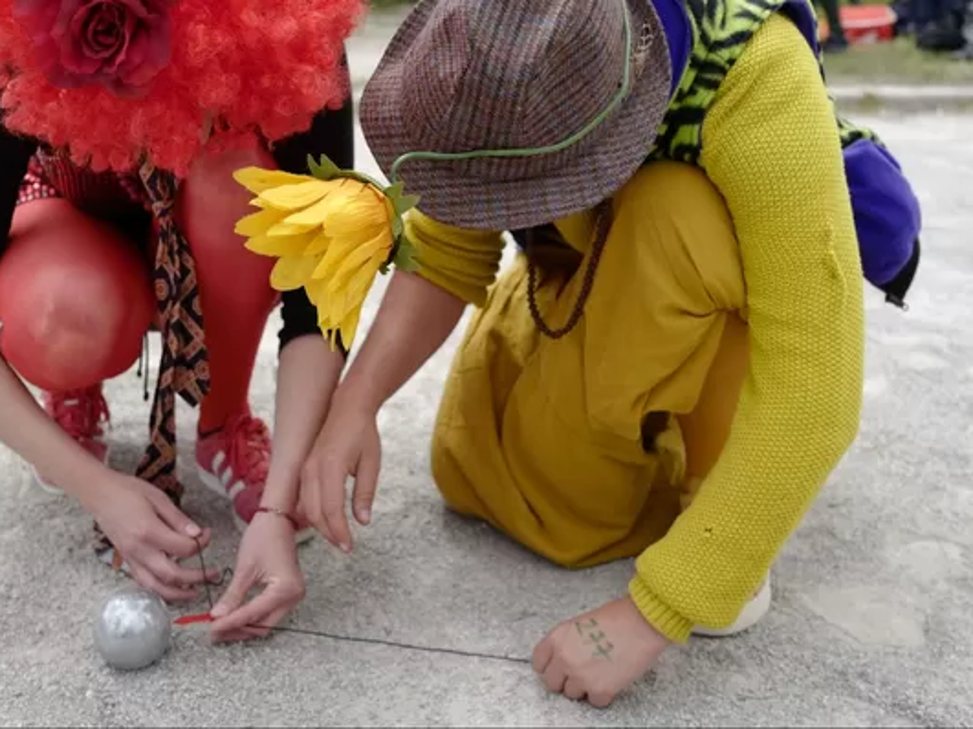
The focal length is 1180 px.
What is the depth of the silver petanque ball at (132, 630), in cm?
139.7
